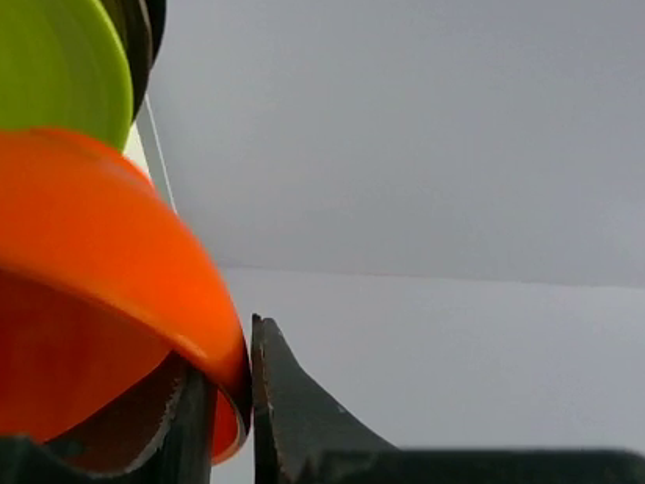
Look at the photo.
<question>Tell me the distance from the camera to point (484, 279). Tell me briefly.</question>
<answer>By my estimate, point (484, 279) is 92.9 cm from the camera.</answer>
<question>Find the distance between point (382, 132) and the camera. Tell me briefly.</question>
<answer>The camera depth at point (382, 132) is 71.8 cm.</answer>
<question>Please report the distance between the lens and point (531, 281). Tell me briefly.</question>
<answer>In camera coordinates, point (531, 281) has a depth of 92.7 cm.</answer>
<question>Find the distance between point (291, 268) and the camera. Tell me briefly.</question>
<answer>The z-distance from the camera to point (291, 268) is 93.8 cm.</answer>
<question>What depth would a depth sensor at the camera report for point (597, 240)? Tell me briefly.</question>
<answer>Point (597, 240) lies at roughly 84.9 cm from the camera.</answer>
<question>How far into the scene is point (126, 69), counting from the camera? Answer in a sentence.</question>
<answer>Relative to the camera, point (126, 69) sits at a depth of 20.4 cm.</answer>
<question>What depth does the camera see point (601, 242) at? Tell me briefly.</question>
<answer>In camera coordinates, point (601, 242) has a depth of 85.1 cm.</answer>
